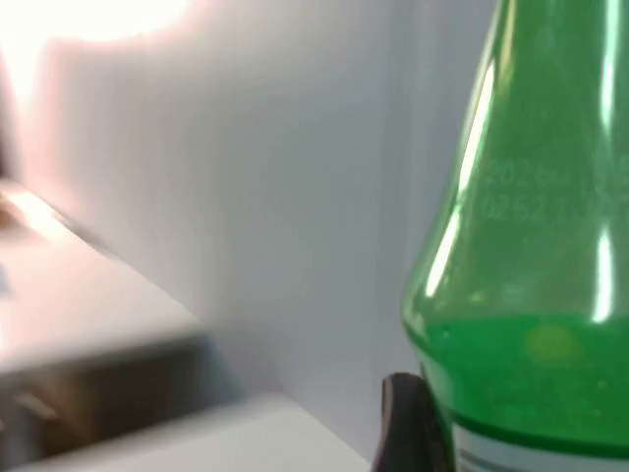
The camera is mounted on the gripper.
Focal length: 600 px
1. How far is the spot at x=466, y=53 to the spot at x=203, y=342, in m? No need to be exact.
Approximately 0.86m.
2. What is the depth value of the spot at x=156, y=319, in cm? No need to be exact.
Approximately 131cm.
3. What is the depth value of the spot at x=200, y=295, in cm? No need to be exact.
Approximately 125cm.
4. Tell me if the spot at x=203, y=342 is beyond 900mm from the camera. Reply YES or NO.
YES.
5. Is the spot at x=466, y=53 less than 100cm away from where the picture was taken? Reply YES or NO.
YES.
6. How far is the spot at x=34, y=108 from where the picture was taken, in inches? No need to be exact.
Approximately 80in.
